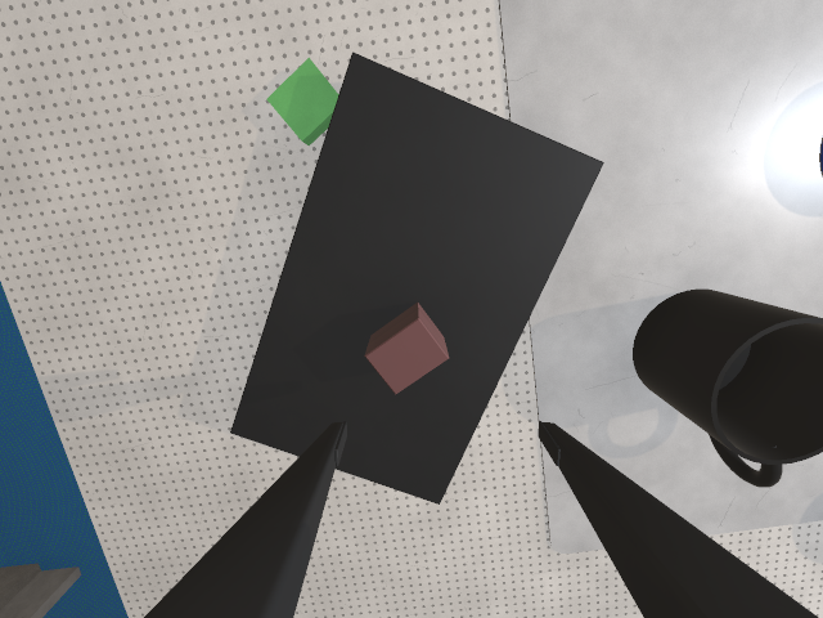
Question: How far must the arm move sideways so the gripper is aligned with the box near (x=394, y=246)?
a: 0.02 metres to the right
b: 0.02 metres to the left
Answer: b: 0.02 metres to the left

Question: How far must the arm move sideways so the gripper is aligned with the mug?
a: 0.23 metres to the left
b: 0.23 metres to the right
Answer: b: 0.23 metres to the right

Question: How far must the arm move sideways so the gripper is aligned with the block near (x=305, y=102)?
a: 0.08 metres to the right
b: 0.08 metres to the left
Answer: b: 0.08 metres to the left

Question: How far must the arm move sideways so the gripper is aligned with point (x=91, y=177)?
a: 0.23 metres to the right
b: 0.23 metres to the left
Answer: b: 0.23 metres to the left

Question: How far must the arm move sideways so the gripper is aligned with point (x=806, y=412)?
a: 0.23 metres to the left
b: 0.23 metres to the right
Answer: b: 0.23 metres to the right

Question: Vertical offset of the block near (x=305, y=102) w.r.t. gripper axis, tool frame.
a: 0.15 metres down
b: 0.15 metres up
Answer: b: 0.15 metres up

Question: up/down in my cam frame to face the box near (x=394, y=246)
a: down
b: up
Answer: b: up

